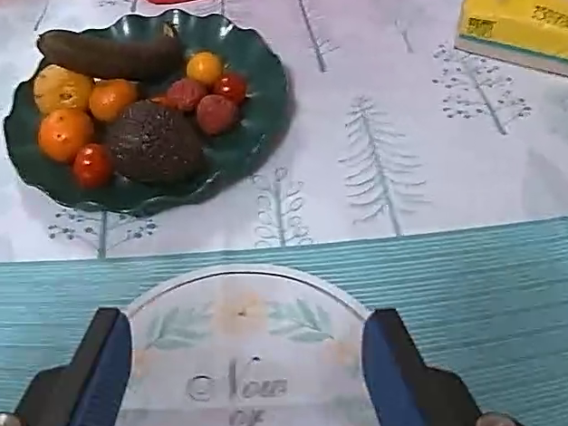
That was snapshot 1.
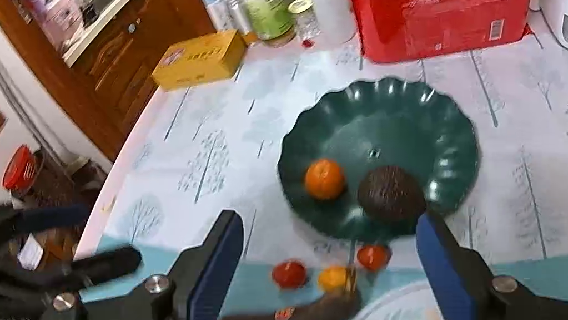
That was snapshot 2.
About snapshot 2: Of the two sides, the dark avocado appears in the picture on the right.
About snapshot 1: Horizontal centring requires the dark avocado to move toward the right.
